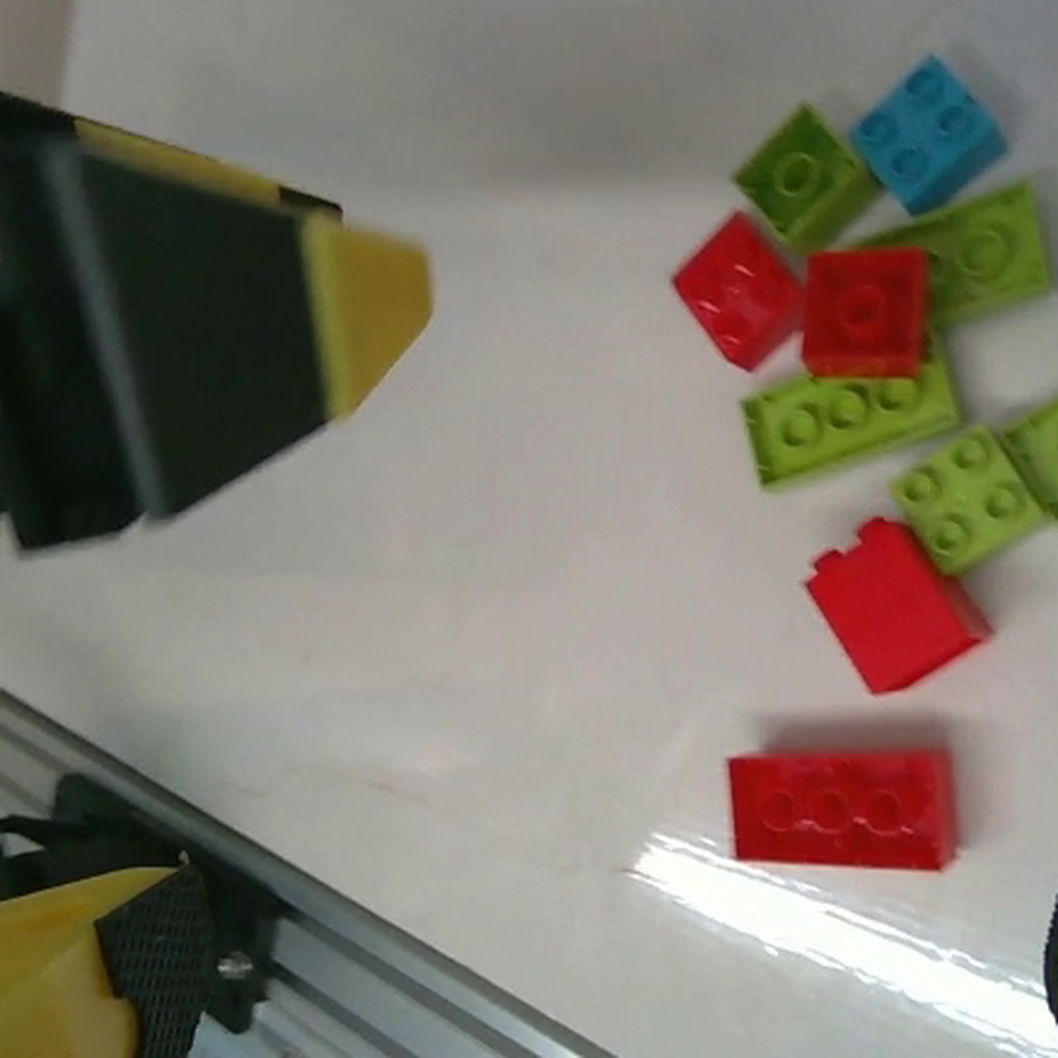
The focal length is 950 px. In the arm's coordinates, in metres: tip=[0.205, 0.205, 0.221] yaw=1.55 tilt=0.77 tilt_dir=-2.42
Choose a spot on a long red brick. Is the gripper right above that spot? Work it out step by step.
Long red brick: pixel (846, 805)
Where the gripper would land: (1028, 747)
Offset right in the image ≈ -0.047 m
Offset up in the image ≈ -0.018 m
Image right, in the arm's axes = (cos(yaw), sin(yaw)) = (cos(1.55), sin(1.55)) = (0.021, 1.000)
Image up, in the arm's axes = (-sin(yaw), cos(yaw)) = (-1.000, 0.021)
Move = offset right · image right + offset up · image up = -0.047 · (0.021, 1.000) + (-0.018) · (-1.000, 0.021) = (0.017, -0.047) m
Goal = tip + move = (0.205, 0.205) + (0.017, -0.047) = (0.222, 0.158) m
Length of the move = √(0.017² + (-0.047)²) = 0.050 m
Lined up (within 0.02 m)? 0.050 ≥ 0.02, so no
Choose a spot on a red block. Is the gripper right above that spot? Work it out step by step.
Red block: pixel (899, 607)
Where the gripper would land: (1028, 747)
Offset right in the image ≈ -0.027 m
Offset up in the image ≈ 0.038 m
Image right, in the arm's axes = (cos(yaw), sin(yaw)) = (cos(1.55), sin(1.55)) = (0.021, 1.000)
Image up, in the arm's axes = (-sin(yaw), cos(yaw)) = (-1.000, 0.021)
Move = offset right · image right + offset up · image up = -0.027 · (0.021, 1.000) + 0.038 · (-1.000, 0.021) = (-0.039, -0.026) m
Goal = tip + move = (0.205, 0.205) + (-0.039, -0.026) = (0.166, 0.179) m
Length of the move = √((-0.039)² + (-0.026)²) = 0.047 m
Lined up (within 0.02 m)? 0.047 ≥ 0.02, so no
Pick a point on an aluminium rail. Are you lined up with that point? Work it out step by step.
Aluminium rail: pixel (407, 1015)
Where the gripper would land: (1028, 747)
Offset right in the image ≈ -0.246 m
Offset up in the image ≈ -0.128 m
Image right, in the arm's axes = (cos(yaw), sin(yaw)) = (cos(1.55), sin(1.55)) = (0.021, 1.000)
Image up, in the arm's axes = (-sin(yaw), cos(yaw)) = (-1.000, 0.021)
Move = offset right · image right + offset up · image up = -0.246 · (0.021, 1.000) + (-0.128) · (-1.000, 0.021) = (0.123, -0.249) m
Goal = tip + move = (0.205, 0.205) + (0.123, -0.249) = (0.328, -0.044) m
Length of the move = √(0.123² + (-0.249)²) = 0.278 m
Lined up (within 0.02 m)? 0.278 ≥ 0.02, so no
